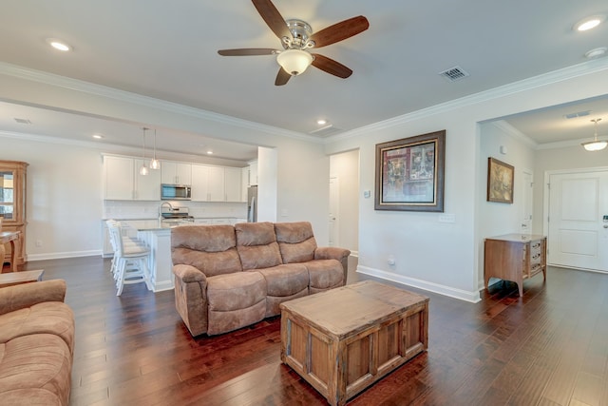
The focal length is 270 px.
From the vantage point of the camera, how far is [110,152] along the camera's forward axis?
6324 millimetres

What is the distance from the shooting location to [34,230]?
18.2ft

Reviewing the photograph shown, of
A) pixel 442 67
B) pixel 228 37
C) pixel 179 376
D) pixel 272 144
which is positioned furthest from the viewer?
pixel 272 144

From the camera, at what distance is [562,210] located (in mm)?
5465

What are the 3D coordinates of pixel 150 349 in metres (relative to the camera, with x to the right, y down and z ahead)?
(-1.28, 1.22, 2.24)

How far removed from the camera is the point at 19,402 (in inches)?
39.0

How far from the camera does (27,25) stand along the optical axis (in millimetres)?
2109

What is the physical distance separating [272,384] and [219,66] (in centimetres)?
283

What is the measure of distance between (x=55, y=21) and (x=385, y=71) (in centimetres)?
286

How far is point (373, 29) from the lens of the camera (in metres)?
2.13

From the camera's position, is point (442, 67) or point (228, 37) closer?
point (228, 37)

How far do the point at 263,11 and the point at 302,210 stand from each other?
3.86 m

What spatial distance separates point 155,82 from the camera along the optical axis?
305 centimetres

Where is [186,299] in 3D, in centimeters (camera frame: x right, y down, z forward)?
(-106, 87, 242)

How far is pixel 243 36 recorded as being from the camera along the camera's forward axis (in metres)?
2.26

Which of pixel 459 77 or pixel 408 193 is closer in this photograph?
pixel 459 77

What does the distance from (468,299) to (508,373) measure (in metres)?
1.60

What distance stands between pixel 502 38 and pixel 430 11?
78 cm

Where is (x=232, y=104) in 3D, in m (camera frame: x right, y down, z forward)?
(-0.99, -1.36, 3.70)

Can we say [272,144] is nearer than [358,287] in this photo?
No

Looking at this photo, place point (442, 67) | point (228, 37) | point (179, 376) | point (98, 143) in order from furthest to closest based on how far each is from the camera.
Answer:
point (98, 143) → point (442, 67) → point (228, 37) → point (179, 376)

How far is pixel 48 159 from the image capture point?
18.5ft

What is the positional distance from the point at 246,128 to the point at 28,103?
2567 mm
